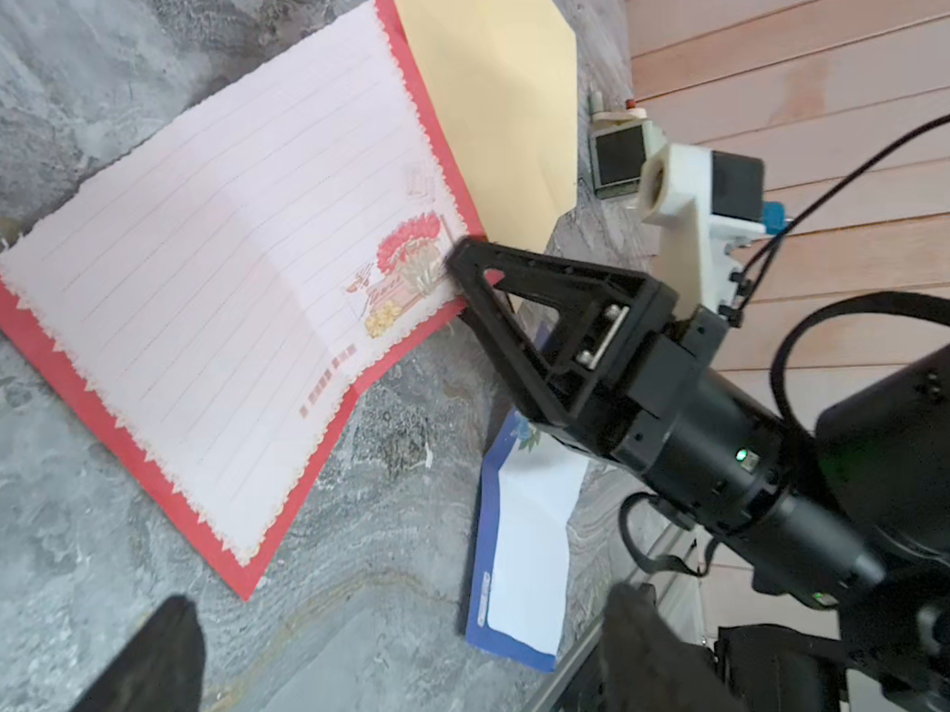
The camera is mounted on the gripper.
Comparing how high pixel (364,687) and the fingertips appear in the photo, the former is lower.
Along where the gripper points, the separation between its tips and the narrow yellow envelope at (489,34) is 35.8 centimetres.
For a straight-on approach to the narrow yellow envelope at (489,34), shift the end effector 5.5 centimetres to the right and 3.5 centimetres up.
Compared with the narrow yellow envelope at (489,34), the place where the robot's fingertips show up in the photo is lower.
